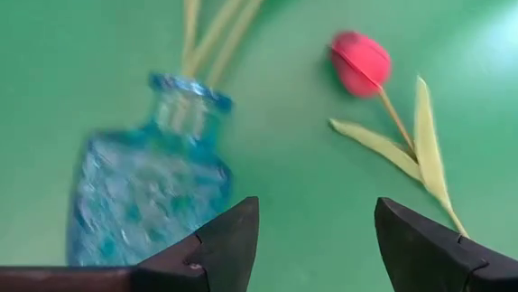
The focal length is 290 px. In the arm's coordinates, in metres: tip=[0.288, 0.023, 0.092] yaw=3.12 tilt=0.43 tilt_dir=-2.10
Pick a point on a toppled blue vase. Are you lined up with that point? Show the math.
Toppled blue vase: at (148, 191)
Where the gripper would land: (275, 191)
Offset right in the image: about -0.084 m
Offset up in the image: about 0.002 m
Image right, in the arm's axes = (cos(yaw), sin(yaw)) = (cos(3.12), sin(3.12)) = (-1.000, 0.022)
Image up, in the arm's axes = (-sin(yaw), cos(yaw)) = (-0.022, -1.000)
Move = offset right * image right + offset up * image up = -0.084 * (-1.000, 0.022) + 0.002 * (-0.022, -1.000) = (0.084, -0.004) m
Target = tip + move = (0.288, 0.023) + (0.084, -0.004) = (0.372, 0.019) m
Distance to move = sqrt(0.084^2 + (-0.004)^2) = 0.084 m
Lined up (within 0.02 m)? 0.084 >= 0.02, so no
